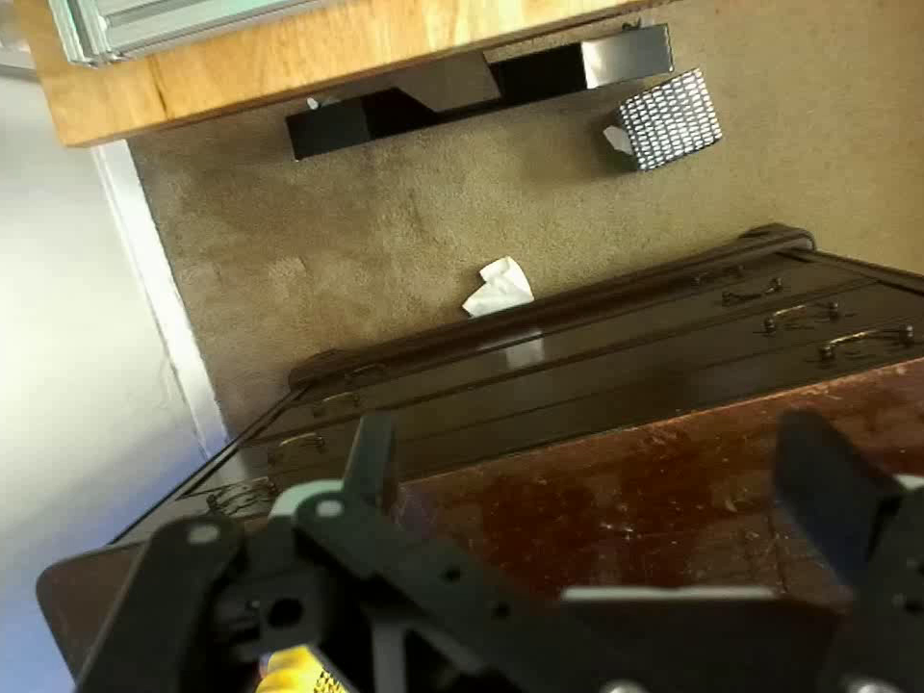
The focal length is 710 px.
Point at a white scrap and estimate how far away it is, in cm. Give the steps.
Position in the image: (500, 288)
Opposite edges: (469, 295), (526, 277)
Size in pixels = sqrt((526 - 469)**2 + (295 - 277)**2) = 60 px
Actual size ~ 10.9 cm
Distance = focal length * actual size / size in pixels = 710 * 10.9 / 60 = 129.0 cm
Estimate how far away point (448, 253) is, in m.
1.305
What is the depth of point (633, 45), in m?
1.098
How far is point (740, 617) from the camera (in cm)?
9.3
